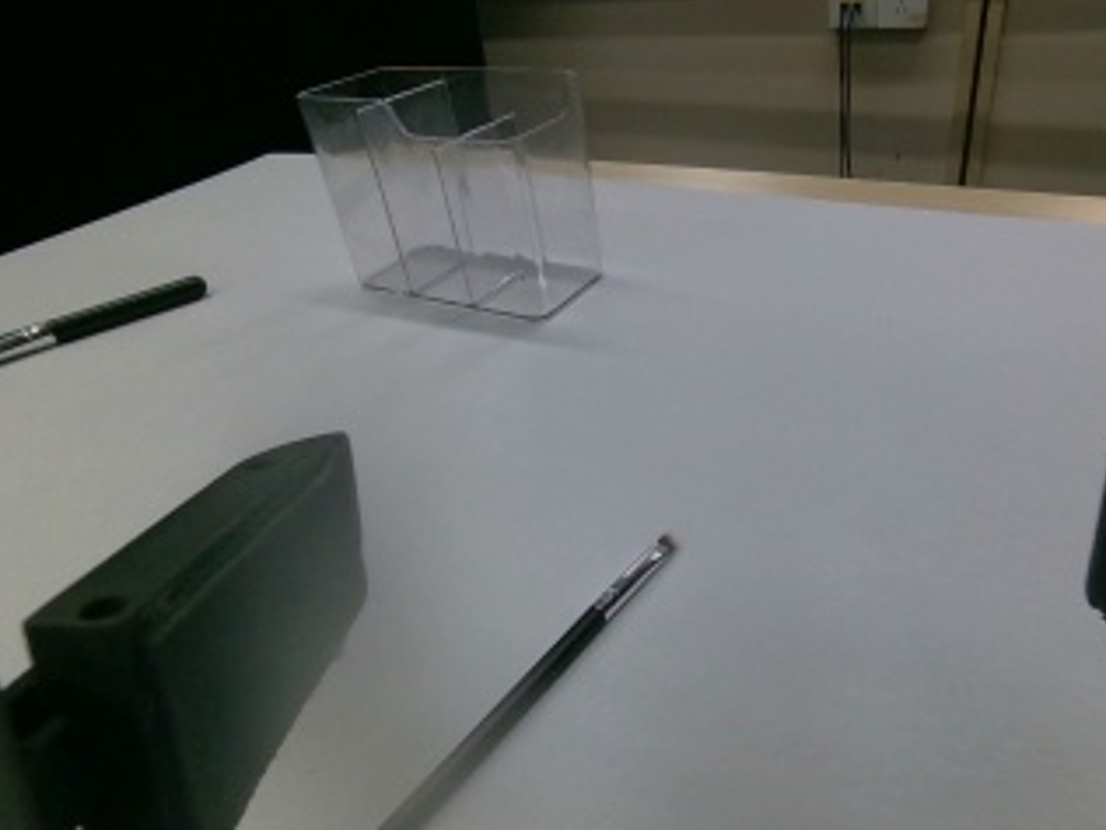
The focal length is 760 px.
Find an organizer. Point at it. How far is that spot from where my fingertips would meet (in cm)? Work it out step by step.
Where the fingertips would meet: at (716, 452), depth ≈ 11.2 cm
Organizer: at (449, 145), depth ≈ 32.6 cm
Forward = object depth − fingertip depth = 32.6 − 11.2 = 21.4 cm
Right of the fingertips ≈ -9.7 cm
Down from the fingertips ≈ -11.9 cm
Distance = √(forward² + right² + down²) = √(21.4² + (-9.7)² + (-11.9)²) = 26.3 cm
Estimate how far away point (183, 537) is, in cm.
6.6
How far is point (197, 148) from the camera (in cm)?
93.1
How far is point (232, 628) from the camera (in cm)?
6.5
